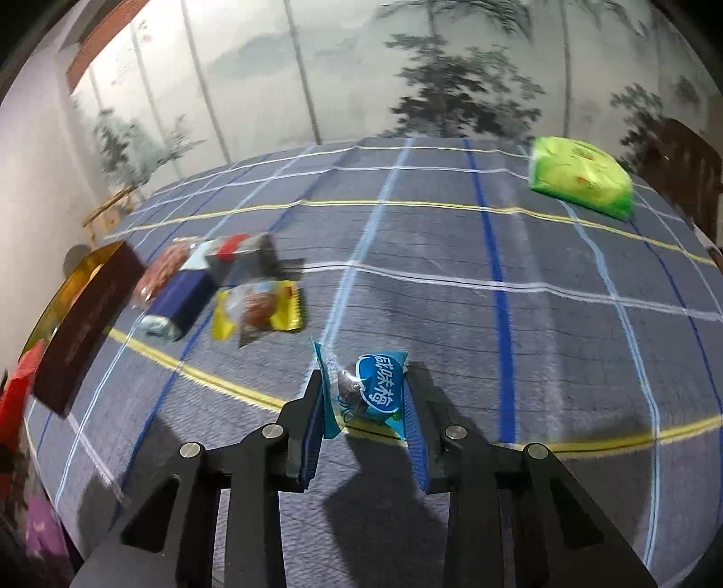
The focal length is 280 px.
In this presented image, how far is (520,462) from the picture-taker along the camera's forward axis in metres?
0.065

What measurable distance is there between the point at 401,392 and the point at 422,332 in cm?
5.1

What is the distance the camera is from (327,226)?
253 mm

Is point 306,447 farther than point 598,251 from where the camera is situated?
No

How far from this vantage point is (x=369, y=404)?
105 mm

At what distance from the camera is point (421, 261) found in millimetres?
199

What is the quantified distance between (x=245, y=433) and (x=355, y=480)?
0.064m

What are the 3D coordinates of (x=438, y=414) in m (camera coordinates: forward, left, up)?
(0.092, -0.027, -0.039)

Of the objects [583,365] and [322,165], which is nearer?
[583,365]

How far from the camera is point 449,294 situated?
172 mm

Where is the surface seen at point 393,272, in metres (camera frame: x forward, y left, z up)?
(0.195, -0.022, 0.024)

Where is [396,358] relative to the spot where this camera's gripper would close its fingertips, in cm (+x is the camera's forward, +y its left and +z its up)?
(-0.7, -1.4, 1.3)

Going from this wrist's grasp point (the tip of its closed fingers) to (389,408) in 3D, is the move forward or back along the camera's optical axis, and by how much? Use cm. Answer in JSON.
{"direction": "back", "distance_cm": 2.3}

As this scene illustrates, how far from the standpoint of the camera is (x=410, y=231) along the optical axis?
227 mm

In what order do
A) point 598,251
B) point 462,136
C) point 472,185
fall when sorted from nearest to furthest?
point 598,251, point 472,185, point 462,136

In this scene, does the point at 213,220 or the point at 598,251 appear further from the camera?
the point at 213,220

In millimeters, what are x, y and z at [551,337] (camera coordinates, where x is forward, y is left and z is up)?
(137, -111, -19)

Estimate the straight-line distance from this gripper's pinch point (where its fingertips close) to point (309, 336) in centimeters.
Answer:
5.4

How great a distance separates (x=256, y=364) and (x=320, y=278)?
78 millimetres

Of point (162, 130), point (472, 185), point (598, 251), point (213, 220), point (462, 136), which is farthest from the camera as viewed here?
point (162, 130)

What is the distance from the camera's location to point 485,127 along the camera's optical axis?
763 millimetres

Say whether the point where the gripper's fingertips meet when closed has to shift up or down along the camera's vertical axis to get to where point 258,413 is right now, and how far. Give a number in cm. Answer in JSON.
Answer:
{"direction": "down", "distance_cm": 2.2}

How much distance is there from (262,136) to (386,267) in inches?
45.55

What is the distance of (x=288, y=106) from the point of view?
870mm

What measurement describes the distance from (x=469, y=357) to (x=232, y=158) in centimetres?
139.0

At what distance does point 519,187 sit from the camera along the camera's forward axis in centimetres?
26.5

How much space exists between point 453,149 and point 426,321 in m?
0.360
